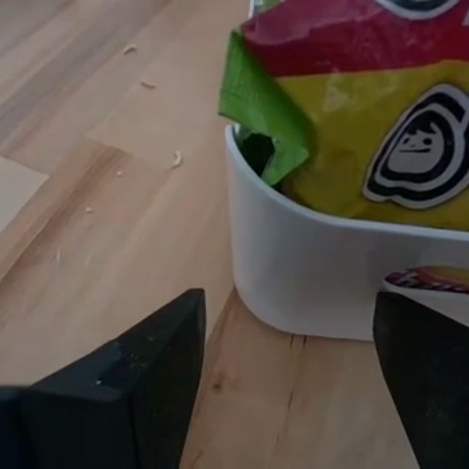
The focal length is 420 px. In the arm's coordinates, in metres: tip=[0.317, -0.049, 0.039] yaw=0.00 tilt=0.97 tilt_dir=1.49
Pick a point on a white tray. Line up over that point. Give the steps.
White tray: at (315, 259)
Spot straight below the gripper: (296, 311)
Gap right in the picture ≈ 0.000 m
Gap up in the picture ≈ 0.001 m
Picture right, in the arm's axes = (cos(yaw), sin(yaw)) = (cos(0.00), sin(0.00)) = (1.000, 0.000)
Picture up, in the arm's axes = (-sin(yaw), cos(yaw)) = (0.000, 1.000)
Move = gap right × picture right + gap up × picture up = 0.000 × (1.000, 0.000) + 0.001 × (0.000, 1.000) = (0.000, 0.001) m
New position = tip + move = (0.317, -0.049) + (0.000, 0.001) = (0.317, -0.048) m
Distance to move = √(0.000² + 0.001²) = 0.001 m
Already lined up (within 0.02 m)? 0.001 < 0.02, so yes
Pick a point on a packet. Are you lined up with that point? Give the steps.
Packet: at (460, 115)
Spot straight below the gripper: (296, 311)
Gap right in the picture ≈ 0.014 m
Gap up in the picture ≈ 0.004 m
Picture right, in the arm's axes = (cos(yaw), sin(yaw)) = (cos(0.00), sin(0.00)) = (1.000, 0.000)
Picture up, in the arm's axes = (-sin(yaw), cos(yaw)) = (0.000, 1.000)
Move = gap right × picture right + gap up × picture up = 0.014 × (1.000, 0.000) + 0.004 × (0.000, 1.000) = (0.014, 0.004) m
New position = tip + move = (0.317, -0.049) + (0.014, 0.004) = (0.331, -0.045) m
Distance to move = √(0.014² + 0.004²) = 0.015 m
Lined up (within 0.02 m)? 0.015 < 0.02, so yes
